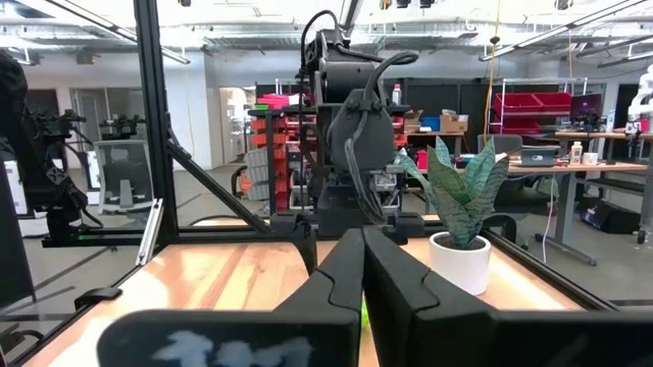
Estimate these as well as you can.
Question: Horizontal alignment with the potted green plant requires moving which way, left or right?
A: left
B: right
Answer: B

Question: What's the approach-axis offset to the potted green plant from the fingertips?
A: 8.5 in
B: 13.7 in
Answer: B

